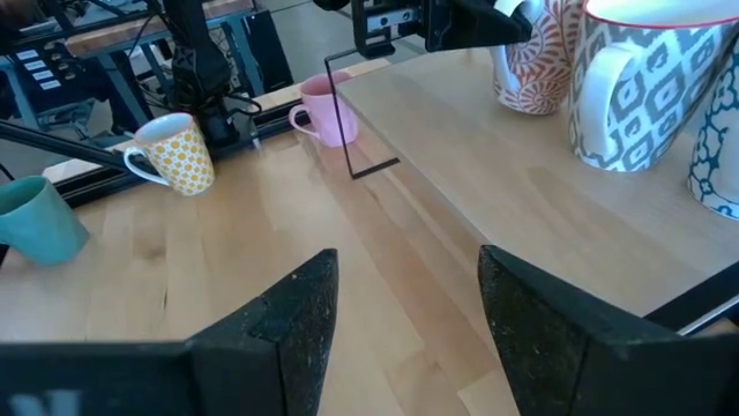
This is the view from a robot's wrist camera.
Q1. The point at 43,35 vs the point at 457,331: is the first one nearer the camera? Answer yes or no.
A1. no

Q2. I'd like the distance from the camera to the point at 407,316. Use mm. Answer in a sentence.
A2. The depth of the point at 407,316 is 377 millimetres.

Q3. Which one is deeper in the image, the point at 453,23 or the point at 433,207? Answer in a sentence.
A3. Between the point at 453,23 and the point at 433,207, the one that lies farther from the camera is the point at 433,207.

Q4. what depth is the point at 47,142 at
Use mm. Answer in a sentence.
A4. Relative to the camera, the point at 47,142 sits at a depth of 559 millimetres.

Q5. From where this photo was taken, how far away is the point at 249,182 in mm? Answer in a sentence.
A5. Seen from the camera, the point at 249,182 lies at a depth of 593 millimetres.

